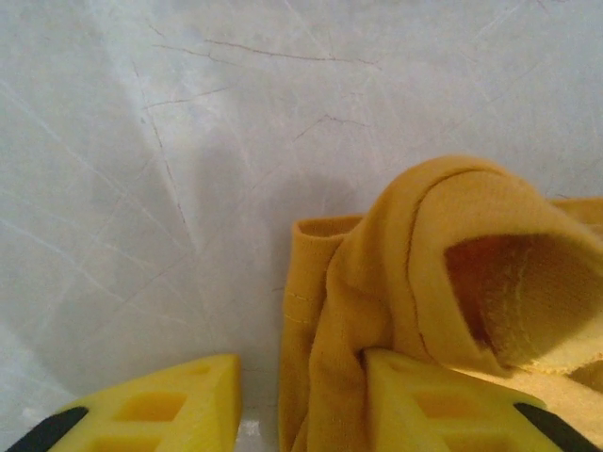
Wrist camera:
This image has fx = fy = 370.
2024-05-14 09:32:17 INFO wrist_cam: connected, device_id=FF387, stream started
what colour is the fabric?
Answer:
Mustard yellow
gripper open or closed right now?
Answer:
Open
Estimate the distance between the camera and the point at 129,194. A rough figure will do. Answer in a sentence.
Answer:
It's 8 centimeters away.
What depth does the camera see the t-shirt seen at 452,217 at? A rough figure will do. Tell me briefly.
Answer:
6 centimeters.
What's the distance between the t-shirt seen at 452,217 and the point at 490,401? A rough figure will do. Tell me briefly.
Answer:
3 centimeters or so.
Is the point at 161,381 out past 4.9 centimeters from the camera? Yes or no?
Answer:
Yes.
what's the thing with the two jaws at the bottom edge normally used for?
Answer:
It's a gripper, used for grasping and holding objects.
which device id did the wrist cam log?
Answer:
The wrist cam logged device id FF387.
